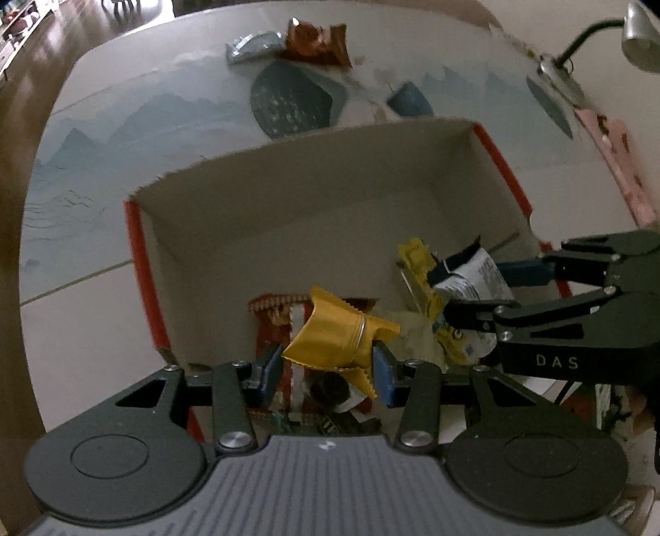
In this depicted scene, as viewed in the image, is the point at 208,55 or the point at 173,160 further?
the point at 208,55

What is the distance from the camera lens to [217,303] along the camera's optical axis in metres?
0.246

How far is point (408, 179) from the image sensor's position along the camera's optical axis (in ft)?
0.949

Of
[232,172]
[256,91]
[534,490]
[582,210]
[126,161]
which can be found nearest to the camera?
[534,490]

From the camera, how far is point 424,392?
0.267 ft

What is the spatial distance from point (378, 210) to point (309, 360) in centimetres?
19.2

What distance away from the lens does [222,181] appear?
0.609 ft

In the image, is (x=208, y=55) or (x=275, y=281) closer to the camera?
(x=275, y=281)

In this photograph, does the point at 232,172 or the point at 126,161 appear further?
the point at 126,161

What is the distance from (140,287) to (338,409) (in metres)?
0.149

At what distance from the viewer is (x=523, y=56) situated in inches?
21.26

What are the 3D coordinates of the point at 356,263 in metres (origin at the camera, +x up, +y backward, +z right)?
(0.012, -0.277, 0.028)

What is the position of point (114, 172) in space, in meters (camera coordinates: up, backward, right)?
(0.115, -0.267, -0.232)

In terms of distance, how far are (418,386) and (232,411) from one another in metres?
0.054

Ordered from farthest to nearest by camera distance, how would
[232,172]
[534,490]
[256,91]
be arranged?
[256,91] → [232,172] → [534,490]

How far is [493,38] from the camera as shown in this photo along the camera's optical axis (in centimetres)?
53.2

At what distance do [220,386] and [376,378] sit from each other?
2.61 inches

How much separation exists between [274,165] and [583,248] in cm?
21.8

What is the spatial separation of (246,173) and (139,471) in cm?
18.1

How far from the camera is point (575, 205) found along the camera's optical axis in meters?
0.379

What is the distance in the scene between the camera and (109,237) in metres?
0.247

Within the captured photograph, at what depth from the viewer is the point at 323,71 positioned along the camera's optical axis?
35.6 cm

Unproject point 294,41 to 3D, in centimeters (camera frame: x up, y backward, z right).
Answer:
(31.9, -32.9, -4.2)
